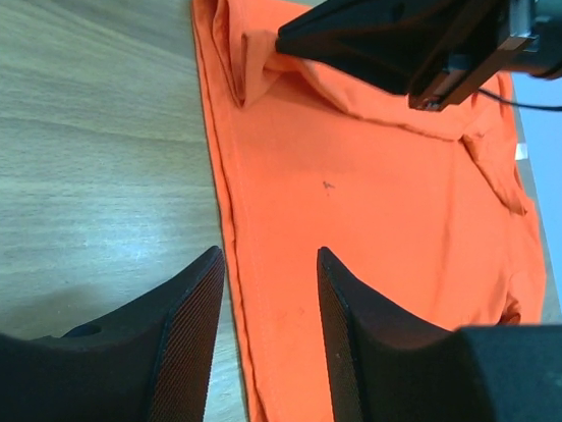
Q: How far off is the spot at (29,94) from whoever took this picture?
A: 178 millimetres
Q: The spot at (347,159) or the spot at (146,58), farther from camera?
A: the spot at (347,159)
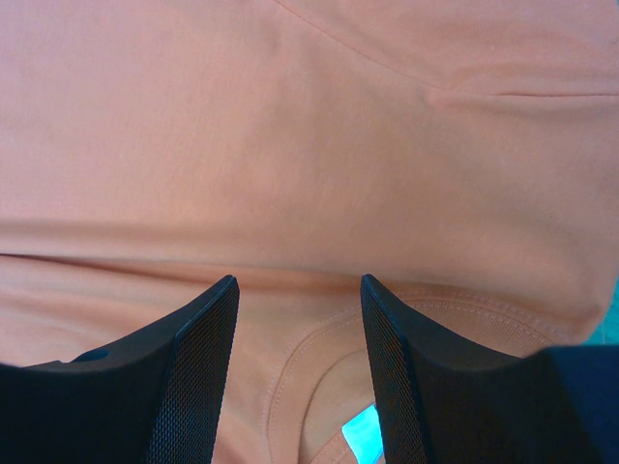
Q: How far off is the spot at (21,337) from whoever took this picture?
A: 269 millimetres
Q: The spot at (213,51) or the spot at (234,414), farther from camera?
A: the spot at (234,414)
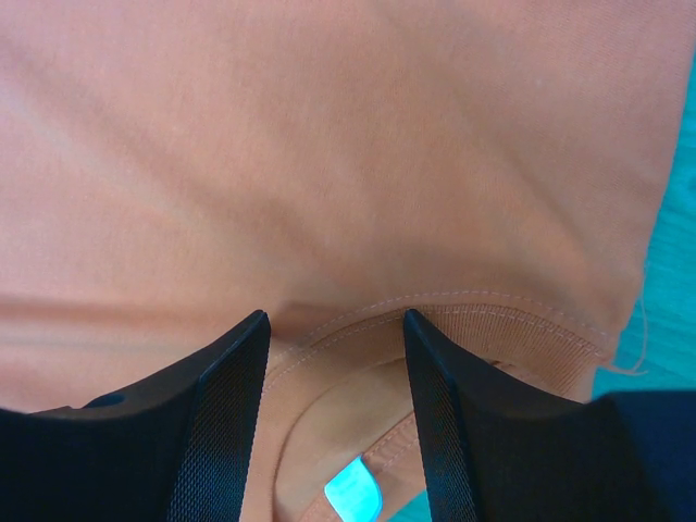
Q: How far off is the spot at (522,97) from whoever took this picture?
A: 125 millimetres
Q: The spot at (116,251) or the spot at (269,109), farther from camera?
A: the spot at (116,251)
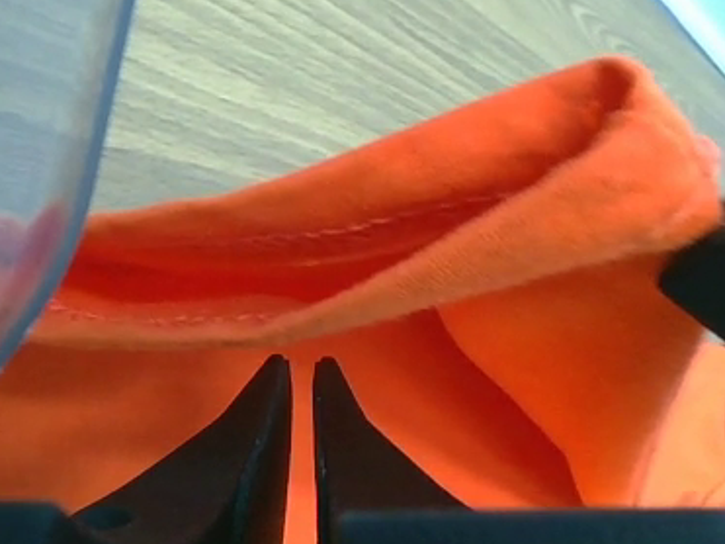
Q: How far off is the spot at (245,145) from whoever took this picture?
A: 216 millimetres
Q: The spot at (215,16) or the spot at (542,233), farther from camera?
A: the spot at (215,16)
